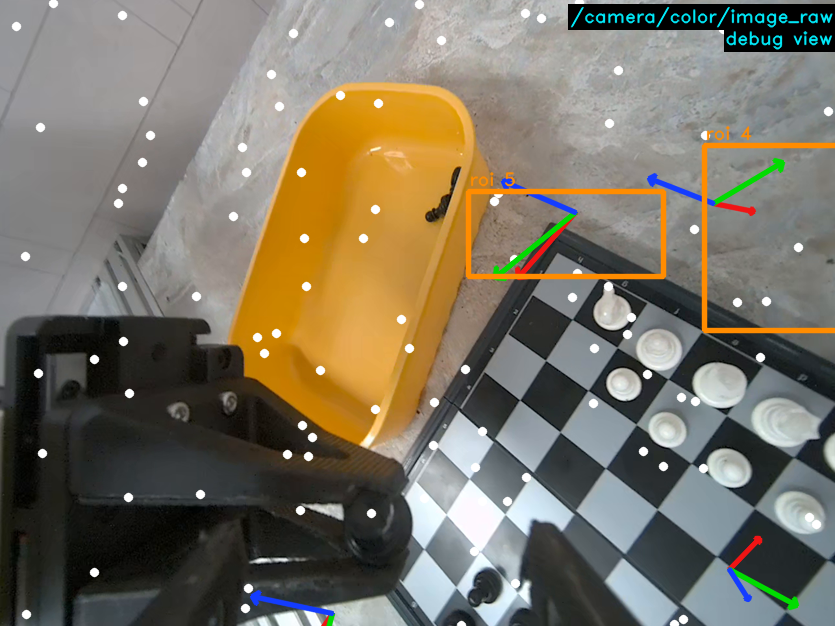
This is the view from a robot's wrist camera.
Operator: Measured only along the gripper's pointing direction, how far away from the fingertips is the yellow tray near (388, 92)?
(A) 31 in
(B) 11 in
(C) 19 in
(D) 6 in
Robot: (B) 11 in
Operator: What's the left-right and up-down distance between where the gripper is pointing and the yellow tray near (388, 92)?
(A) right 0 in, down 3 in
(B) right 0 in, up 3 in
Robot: (B) right 0 in, up 3 in
